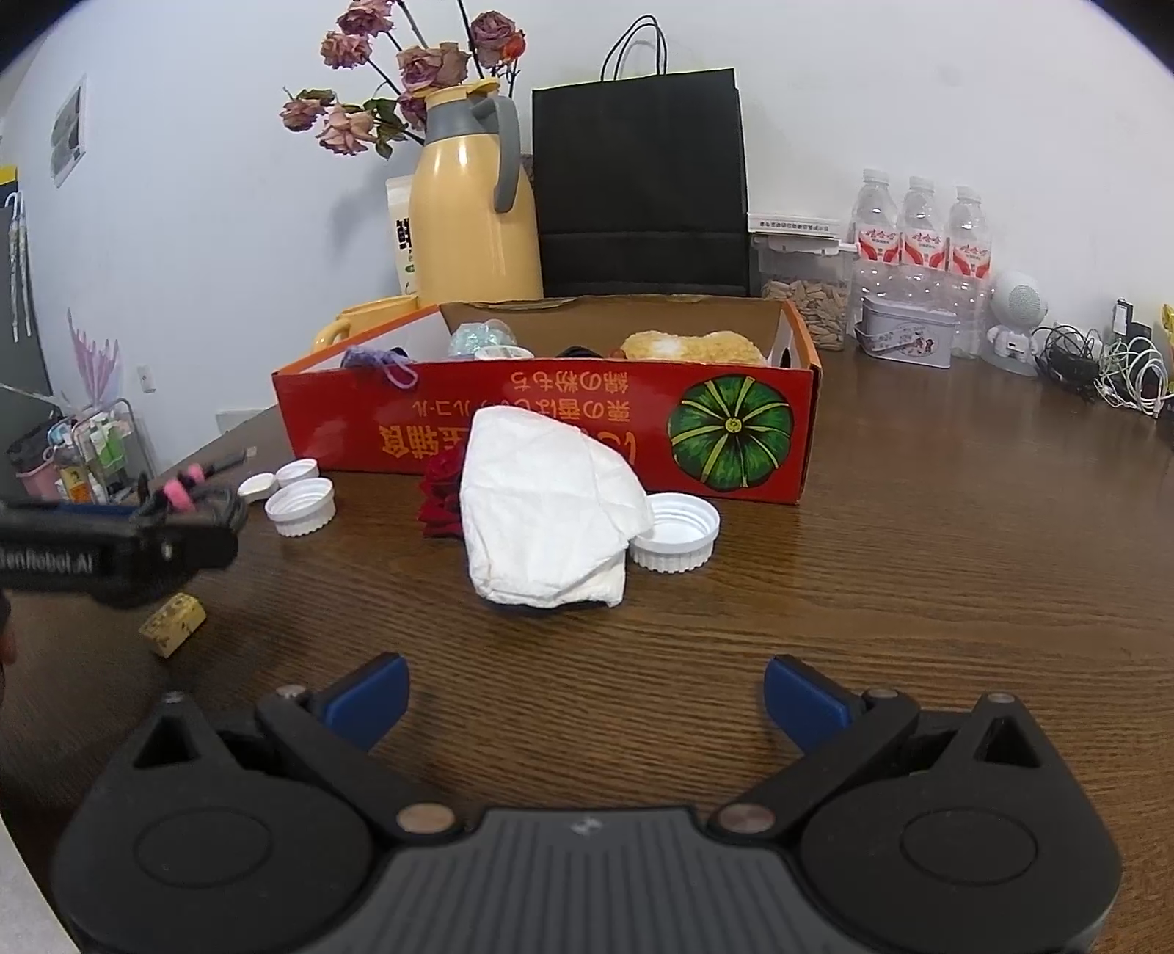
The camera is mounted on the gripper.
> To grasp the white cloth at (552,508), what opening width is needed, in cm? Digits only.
7.8
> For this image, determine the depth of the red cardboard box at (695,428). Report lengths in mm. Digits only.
252
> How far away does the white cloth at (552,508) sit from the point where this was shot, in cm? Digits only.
21.7
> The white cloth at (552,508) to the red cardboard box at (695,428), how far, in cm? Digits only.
8.4
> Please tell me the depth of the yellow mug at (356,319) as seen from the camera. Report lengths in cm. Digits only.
51.6
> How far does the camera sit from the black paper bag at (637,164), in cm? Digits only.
52.2
